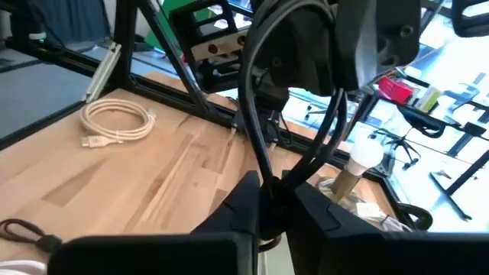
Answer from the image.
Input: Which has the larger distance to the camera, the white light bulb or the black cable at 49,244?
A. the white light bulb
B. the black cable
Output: A
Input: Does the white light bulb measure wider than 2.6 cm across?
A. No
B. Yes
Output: B
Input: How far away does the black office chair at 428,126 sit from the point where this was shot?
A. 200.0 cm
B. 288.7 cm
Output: B
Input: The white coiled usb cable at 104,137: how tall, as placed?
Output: 2.0 cm
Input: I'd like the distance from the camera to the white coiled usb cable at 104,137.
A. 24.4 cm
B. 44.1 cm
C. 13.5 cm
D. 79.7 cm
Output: B
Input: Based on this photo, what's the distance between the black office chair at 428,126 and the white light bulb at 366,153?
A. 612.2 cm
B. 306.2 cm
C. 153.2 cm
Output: B
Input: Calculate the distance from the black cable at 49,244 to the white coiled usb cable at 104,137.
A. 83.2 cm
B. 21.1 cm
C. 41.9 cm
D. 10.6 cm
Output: B
